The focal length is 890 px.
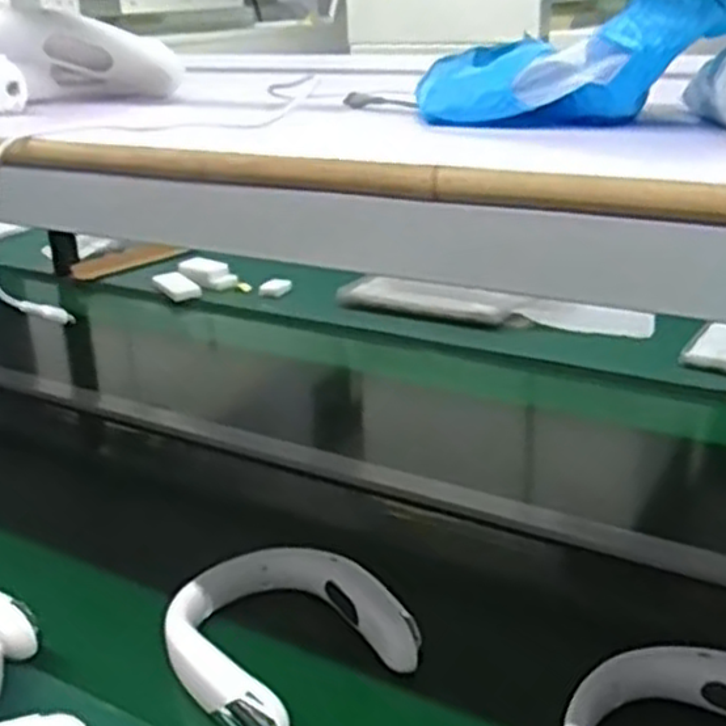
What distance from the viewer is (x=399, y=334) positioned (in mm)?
1753

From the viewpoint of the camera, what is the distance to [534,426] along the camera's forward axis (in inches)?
80.13

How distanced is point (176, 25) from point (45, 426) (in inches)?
47.55

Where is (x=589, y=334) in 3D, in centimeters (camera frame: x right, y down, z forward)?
(40.8, -5.1, 160.0)

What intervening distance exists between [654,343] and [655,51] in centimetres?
113.0

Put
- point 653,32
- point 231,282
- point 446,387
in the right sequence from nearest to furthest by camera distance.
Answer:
point 653,32
point 231,282
point 446,387

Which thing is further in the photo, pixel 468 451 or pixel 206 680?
pixel 468 451

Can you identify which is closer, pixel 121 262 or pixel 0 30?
pixel 0 30

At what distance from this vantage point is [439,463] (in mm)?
2146

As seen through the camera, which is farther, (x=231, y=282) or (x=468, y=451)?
(x=468, y=451)

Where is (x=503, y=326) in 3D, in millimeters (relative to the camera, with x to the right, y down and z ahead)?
(262, -67, 1651)

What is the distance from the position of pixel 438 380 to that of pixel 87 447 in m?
0.877

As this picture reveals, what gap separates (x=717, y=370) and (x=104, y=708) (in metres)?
1.049

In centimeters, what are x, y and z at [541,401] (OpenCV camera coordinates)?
(40.2, 8.7, 199.4)

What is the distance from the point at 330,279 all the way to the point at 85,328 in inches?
23.39

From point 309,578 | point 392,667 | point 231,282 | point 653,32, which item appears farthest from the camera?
point 231,282

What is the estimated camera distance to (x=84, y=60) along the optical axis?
83.1 cm

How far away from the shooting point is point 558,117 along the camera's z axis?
1.832ft

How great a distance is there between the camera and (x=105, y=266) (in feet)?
6.621

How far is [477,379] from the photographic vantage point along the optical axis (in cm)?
204.0

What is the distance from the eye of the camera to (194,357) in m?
2.417

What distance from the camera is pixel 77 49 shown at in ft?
2.687

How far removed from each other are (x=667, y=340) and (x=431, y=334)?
0.432 meters
